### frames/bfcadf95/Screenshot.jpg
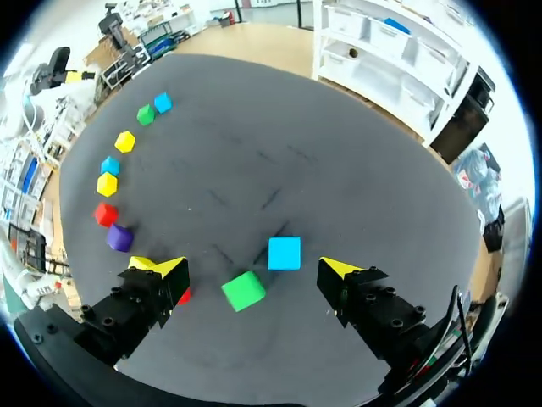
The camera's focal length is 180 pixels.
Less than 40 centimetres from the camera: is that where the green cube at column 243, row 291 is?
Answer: Yes.
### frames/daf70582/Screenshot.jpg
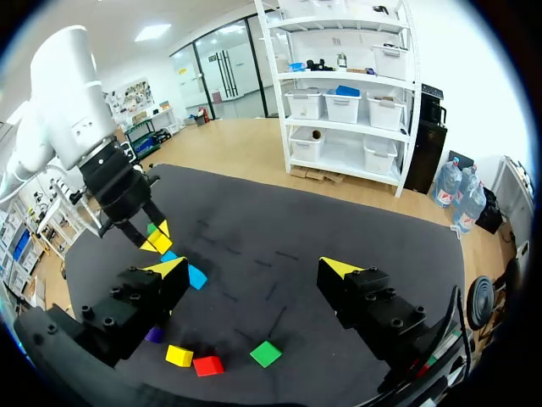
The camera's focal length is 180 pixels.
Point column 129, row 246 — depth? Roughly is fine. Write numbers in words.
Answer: Forty centimetres.
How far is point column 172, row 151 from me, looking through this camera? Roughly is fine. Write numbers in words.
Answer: Three hundred two centimetres.
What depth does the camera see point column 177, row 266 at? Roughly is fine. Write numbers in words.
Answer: Nine centimetres.
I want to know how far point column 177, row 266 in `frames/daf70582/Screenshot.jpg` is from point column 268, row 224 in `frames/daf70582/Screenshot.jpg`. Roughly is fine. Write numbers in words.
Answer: Thirty centimetres.
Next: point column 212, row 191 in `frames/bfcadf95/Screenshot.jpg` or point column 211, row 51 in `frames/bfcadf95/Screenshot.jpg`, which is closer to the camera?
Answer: Point column 212, row 191 in `frames/bfcadf95/Screenshot.jpg`.
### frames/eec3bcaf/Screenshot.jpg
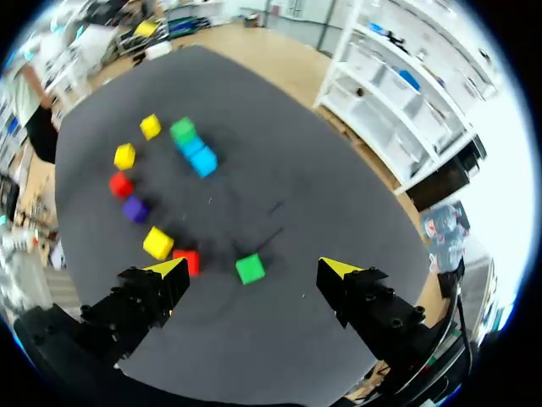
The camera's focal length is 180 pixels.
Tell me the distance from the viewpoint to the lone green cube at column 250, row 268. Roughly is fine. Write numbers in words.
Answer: Twenty-two centimetres.
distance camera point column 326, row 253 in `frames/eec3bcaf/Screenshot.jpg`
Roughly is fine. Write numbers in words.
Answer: Twenty-seven centimetres.
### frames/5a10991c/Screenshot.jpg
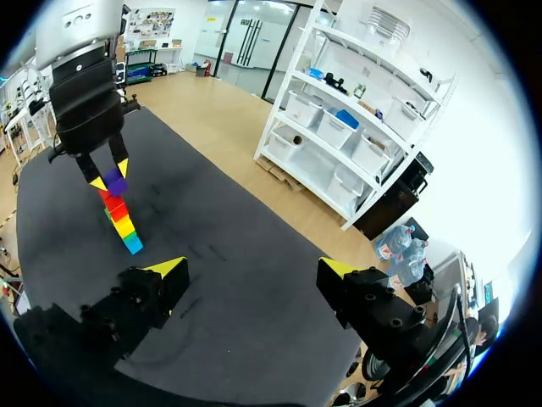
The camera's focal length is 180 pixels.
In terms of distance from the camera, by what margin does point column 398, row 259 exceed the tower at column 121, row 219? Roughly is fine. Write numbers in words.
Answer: One hundred three centimetres.
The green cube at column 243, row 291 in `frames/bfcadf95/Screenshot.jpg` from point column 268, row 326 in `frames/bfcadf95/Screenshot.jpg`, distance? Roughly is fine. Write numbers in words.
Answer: Six centimetres.
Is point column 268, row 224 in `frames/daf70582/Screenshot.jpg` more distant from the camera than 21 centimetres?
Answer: Yes.
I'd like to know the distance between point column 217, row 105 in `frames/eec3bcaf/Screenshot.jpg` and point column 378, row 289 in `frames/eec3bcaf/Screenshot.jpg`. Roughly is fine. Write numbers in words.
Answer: Forty-three centimetres.
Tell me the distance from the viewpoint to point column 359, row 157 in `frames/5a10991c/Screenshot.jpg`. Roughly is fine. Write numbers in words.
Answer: One hundred seventeen centimetres.
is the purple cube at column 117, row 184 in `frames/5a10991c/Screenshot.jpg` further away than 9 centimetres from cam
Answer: Yes.
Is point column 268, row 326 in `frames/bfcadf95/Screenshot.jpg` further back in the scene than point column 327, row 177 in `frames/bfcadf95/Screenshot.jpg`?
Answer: No.
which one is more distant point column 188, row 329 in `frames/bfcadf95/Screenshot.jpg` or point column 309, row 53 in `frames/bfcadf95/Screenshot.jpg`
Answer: Point column 309, row 53 in `frames/bfcadf95/Screenshot.jpg`.
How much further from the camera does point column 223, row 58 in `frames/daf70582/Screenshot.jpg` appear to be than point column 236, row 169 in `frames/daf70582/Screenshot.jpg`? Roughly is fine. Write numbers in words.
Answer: Seventy-one centimetres.
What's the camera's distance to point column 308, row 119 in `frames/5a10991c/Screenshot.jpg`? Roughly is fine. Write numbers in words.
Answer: One hundred twenty-six centimetres.
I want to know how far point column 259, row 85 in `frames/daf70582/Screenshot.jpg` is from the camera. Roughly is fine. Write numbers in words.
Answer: Two hundred ninety-five centimetres.
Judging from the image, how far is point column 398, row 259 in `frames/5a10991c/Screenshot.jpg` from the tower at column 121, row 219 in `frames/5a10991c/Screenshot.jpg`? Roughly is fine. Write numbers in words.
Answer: One hundred ninety-three centimetres.
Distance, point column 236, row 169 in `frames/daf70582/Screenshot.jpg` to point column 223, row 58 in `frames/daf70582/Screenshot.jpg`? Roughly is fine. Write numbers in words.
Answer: Two hundred sixty-four centimetres.
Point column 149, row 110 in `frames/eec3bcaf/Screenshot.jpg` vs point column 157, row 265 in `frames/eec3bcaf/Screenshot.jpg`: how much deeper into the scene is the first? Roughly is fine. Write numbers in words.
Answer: Twenty-six centimetres.
